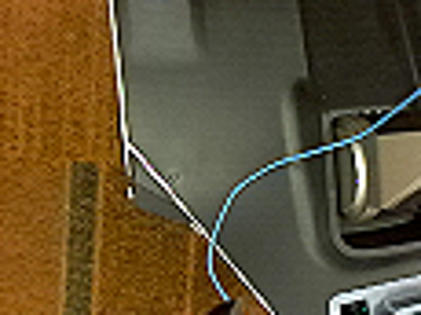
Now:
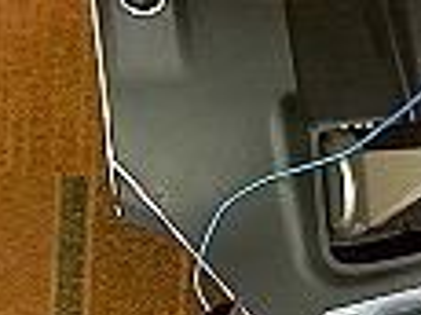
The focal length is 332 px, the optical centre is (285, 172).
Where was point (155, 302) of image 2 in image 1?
[163, 288]
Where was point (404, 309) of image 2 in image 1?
[411, 294]
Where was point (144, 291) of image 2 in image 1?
[152, 276]
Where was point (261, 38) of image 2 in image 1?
[274, 24]
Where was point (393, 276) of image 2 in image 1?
[402, 262]
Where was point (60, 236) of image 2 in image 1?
[70, 221]
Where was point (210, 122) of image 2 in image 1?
[223, 107]
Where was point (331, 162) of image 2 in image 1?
[340, 148]
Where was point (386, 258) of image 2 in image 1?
[395, 243]
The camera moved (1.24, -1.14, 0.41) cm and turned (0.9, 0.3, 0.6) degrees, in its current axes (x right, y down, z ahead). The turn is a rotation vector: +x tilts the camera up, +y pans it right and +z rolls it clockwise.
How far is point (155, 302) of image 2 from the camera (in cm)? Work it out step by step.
Same point in image 1: (163, 288)
Lens distortion: small
Without the rotation = (163, 288) rotated by (-0.9, -0.3, -0.6) degrees = (162, 295)
Disparity in x = 162 − 155 = 7 px, too small to triangulate
Depth ≈ 66.6 cm
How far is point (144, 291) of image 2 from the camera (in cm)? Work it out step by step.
Same point in image 1: (152, 276)
Lens distortion: small
Without the rotation = (152, 276) rotated by (-0.9, -0.3, -0.6) degrees = (150, 283)
Disparity in y = 283 − 291 = -8 px, too small to triangulate
Depth ≈ 66.1 cm
